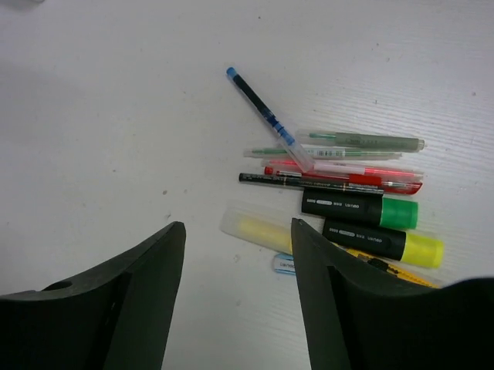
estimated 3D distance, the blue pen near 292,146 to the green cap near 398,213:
116 millimetres
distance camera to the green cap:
275 millimetres
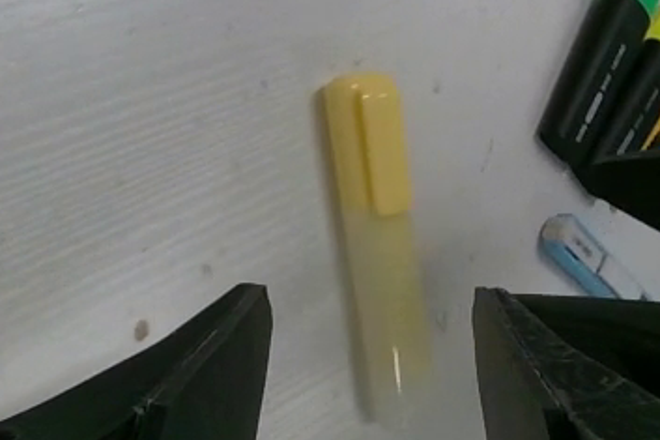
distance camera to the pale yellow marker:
223 millimetres
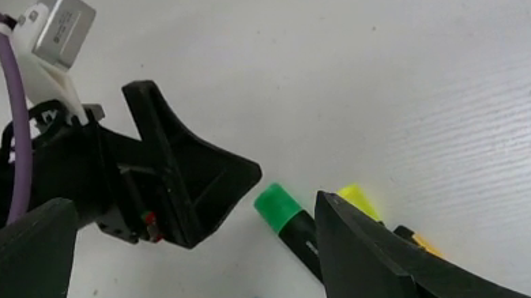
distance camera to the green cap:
395 millimetres
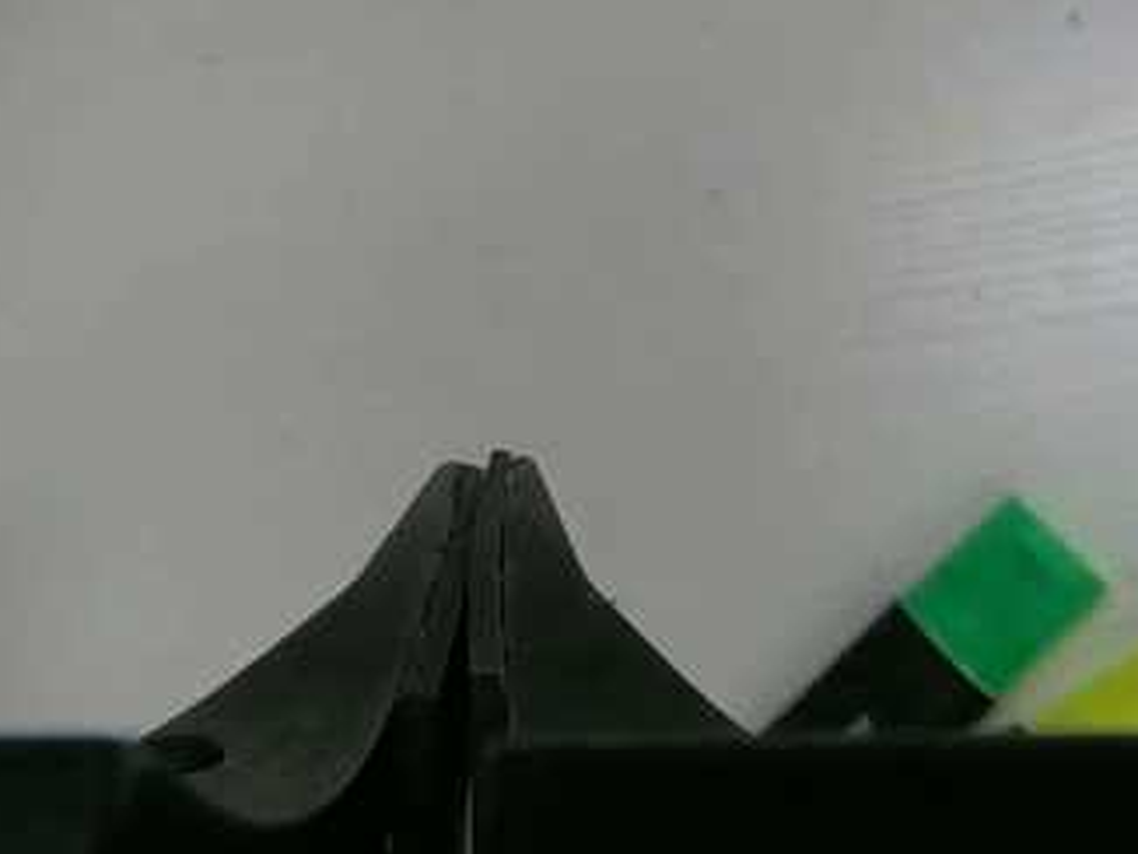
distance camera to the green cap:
270 millimetres
